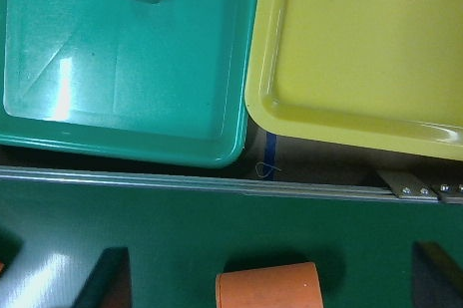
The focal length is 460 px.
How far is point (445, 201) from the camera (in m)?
0.372
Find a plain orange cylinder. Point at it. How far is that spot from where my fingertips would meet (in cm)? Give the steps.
Where the fingertips would meet: pixel (268, 255), depth ≈ 16.0 cm
Plain orange cylinder: pixel (281, 296), depth ≈ 36.1 cm
Ahead = object depth − fingertip depth = 36.1 − 16.0 = 20.1 cm
Right of the fingertips ≈ 2.6 cm
Down from the fingertips ≈ 10.4 cm
Total distance = √(ahead² + right² + down²) = √(20.1² + 2.6² + 10.4²) = 22.8 cm
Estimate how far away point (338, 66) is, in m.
0.426
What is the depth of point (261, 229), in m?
0.382
